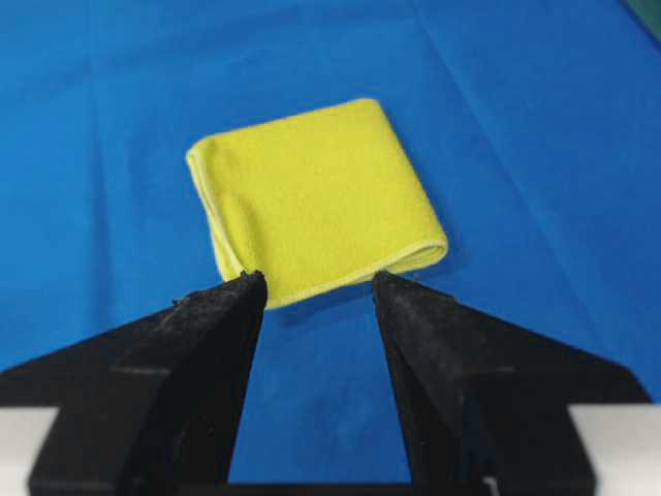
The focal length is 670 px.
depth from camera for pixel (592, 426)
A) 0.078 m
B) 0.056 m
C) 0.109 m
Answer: A
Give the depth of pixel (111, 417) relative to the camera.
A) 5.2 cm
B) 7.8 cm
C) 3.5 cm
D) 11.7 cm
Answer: B
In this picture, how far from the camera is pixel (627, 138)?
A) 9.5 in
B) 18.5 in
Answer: B
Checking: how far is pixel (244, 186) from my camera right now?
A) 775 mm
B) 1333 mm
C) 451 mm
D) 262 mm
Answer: C
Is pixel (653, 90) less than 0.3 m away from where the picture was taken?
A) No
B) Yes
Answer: A
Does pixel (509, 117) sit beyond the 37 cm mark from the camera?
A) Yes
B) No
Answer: A
